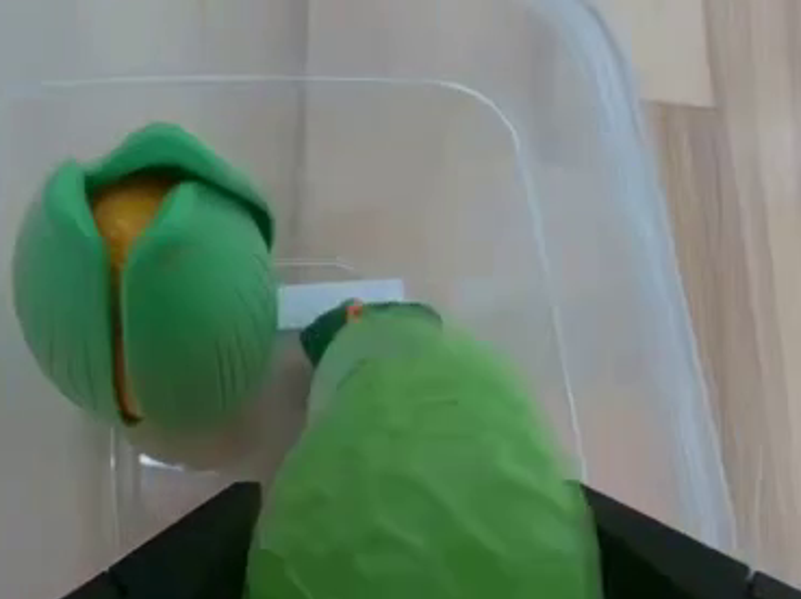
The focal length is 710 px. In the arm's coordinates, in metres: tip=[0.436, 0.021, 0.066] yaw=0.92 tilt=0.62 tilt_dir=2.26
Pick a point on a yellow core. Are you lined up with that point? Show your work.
Yellow core: pixel (124, 213)
Spot straight below the gripper: (416, 508)
Gap right in the image ≈ -0.045 m
Gap up in the image ≈ 0.039 m
Image right, in the arm's axes = (cos(yaw), sin(yaw)) = (cos(0.92), sin(0.92)) = (0.606, 0.796)
Image up, in the arm's axes = (-sin(yaw), cos(yaw)) = (-0.796, 0.606)
Move = gap right × image right + gap up × image up = -0.045 × (0.606, 0.796) + 0.039 × (-0.796, 0.606) = (-0.058, -0.012) m
Goal = tip + move = (0.436, 0.021) + (-0.058, -0.012) = (0.378, 0.009) m
Distance to move = √((-0.058)² + (-0.012)²) = 0.059 m
Lined up (within 0.02 m)? 0.059 ≥ 0.02, so no
